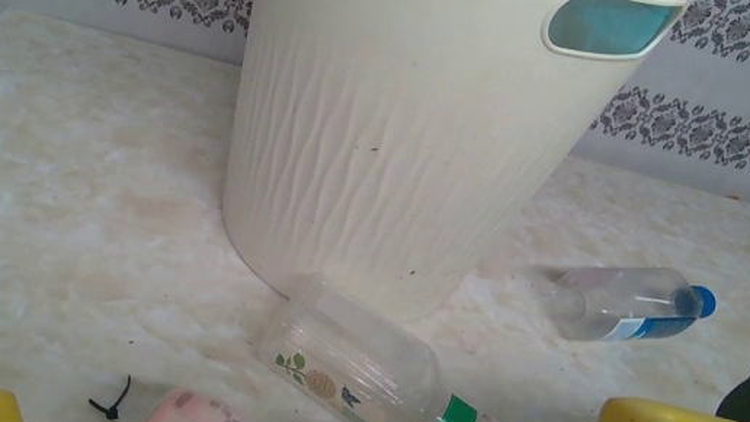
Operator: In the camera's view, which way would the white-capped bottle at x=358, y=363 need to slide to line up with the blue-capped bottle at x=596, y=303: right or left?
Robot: right
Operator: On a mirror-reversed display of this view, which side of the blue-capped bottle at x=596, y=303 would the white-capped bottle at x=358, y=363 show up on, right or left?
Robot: right
